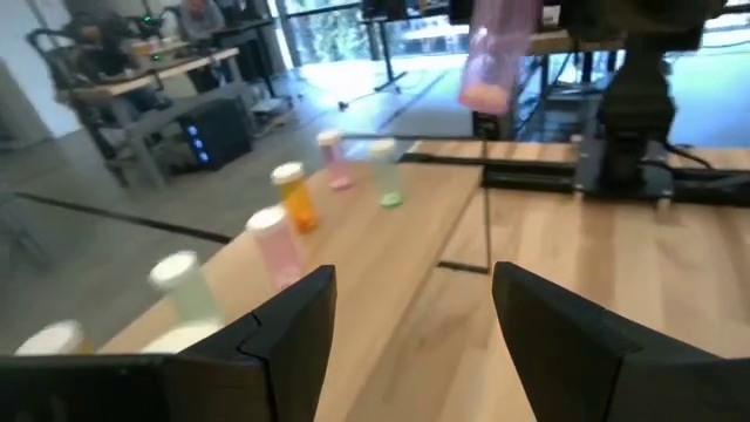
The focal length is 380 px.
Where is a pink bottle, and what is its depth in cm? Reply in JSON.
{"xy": [270, 227], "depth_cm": 26.3}
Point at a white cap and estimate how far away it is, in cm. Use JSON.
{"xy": [59, 339], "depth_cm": 19.5}
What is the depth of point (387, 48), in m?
4.432
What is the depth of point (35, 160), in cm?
421.8
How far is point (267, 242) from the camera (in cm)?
26.9
